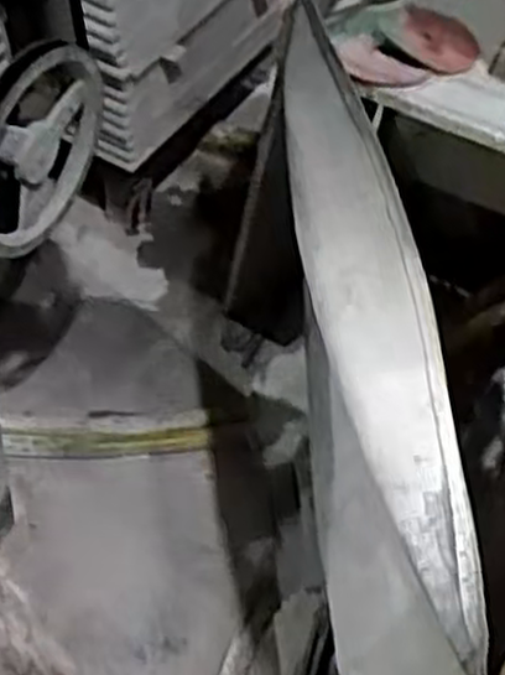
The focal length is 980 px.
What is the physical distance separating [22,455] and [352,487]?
55.1 centimetres

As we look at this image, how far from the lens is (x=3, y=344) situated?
1.459 metres

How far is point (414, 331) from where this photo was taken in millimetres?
727

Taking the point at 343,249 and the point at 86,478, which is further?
the point at 86,478

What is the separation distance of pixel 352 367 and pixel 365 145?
19.4 cm

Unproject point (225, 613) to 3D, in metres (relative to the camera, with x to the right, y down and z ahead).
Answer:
(-0.035, 0.358, 1.253)

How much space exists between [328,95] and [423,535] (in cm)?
39.2

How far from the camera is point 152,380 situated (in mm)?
1401

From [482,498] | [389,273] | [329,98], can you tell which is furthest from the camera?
[482,498]

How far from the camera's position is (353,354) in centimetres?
73.8

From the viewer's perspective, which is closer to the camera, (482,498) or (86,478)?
(482,498)

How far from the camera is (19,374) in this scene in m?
1.354

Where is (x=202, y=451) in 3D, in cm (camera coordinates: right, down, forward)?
(-7.0, 15.8, 135.1)

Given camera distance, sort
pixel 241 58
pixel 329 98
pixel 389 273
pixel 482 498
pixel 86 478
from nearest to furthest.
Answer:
pixel 389 273, pixel 329 98, pixel 482 498, pixel 86 478, pixel 241 58

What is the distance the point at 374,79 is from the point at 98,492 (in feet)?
2.305

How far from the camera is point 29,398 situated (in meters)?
1.333

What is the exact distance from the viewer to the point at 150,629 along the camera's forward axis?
48.26 inches

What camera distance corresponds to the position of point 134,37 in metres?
1.246

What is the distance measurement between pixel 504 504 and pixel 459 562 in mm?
564

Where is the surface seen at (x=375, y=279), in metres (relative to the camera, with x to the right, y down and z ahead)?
(0.093, -0.044, 0.753)

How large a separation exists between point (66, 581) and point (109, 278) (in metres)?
0.466

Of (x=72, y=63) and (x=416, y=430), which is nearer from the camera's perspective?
(x=416, y=430)

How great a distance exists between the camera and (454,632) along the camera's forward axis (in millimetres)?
581
